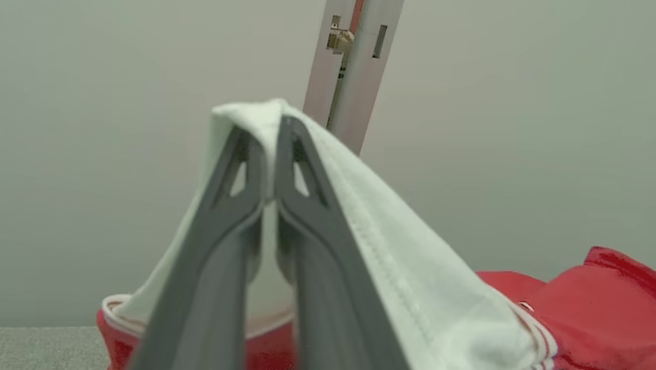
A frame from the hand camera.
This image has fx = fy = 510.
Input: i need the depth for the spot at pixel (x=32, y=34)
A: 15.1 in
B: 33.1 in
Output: A
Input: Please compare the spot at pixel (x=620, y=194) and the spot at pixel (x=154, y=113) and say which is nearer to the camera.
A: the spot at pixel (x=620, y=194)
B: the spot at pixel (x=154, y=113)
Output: B
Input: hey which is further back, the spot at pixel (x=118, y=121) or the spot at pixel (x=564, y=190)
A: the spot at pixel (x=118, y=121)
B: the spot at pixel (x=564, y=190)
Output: B
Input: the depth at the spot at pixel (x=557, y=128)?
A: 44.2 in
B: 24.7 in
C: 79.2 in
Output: B
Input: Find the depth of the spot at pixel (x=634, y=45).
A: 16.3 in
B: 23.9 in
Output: B
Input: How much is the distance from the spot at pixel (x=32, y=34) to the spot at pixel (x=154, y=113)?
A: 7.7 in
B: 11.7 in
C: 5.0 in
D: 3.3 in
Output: C
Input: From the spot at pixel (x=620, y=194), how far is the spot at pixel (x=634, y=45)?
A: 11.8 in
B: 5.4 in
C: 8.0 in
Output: C
